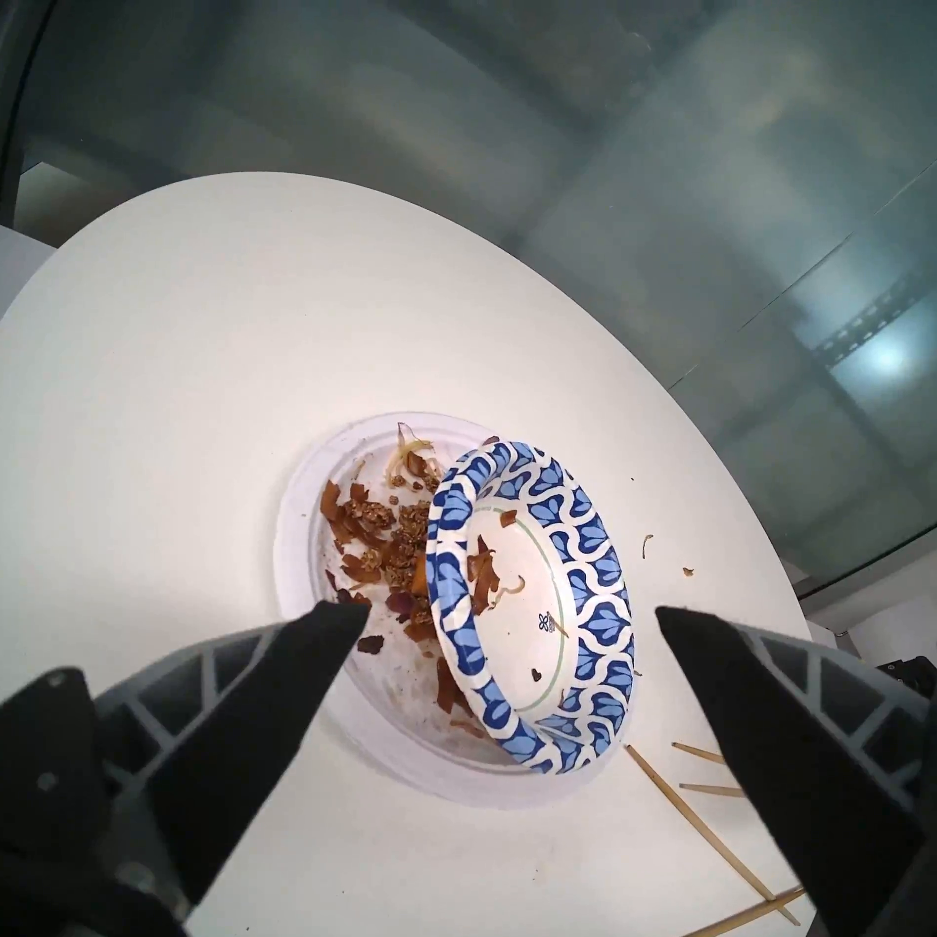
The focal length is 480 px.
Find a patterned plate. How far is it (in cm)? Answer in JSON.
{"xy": [541, 662], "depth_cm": 30.2}
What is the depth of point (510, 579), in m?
0.308
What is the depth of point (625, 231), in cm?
82.4
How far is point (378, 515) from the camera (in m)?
0.282
